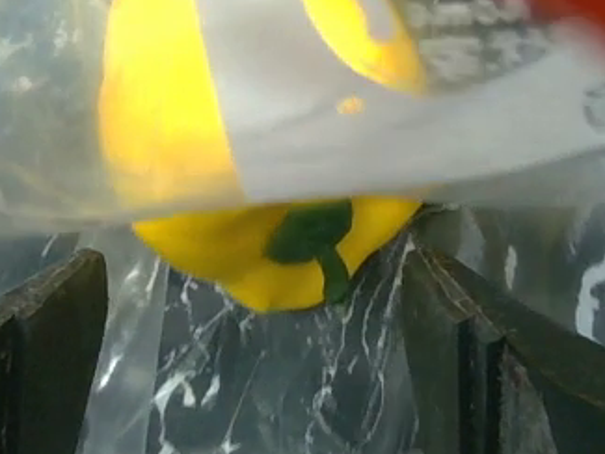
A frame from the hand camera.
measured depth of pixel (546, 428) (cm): 7.5
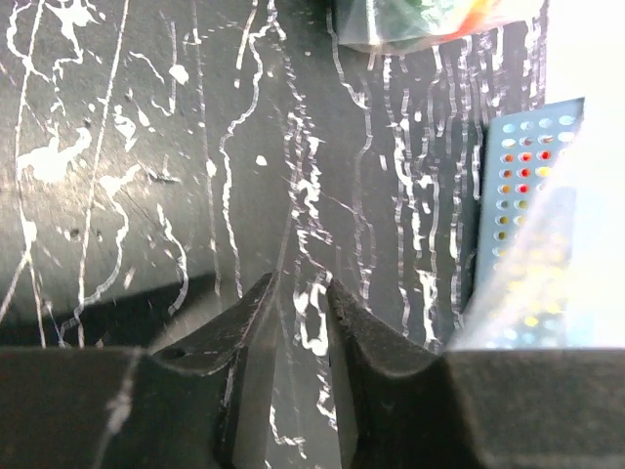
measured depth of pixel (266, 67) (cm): 17.0
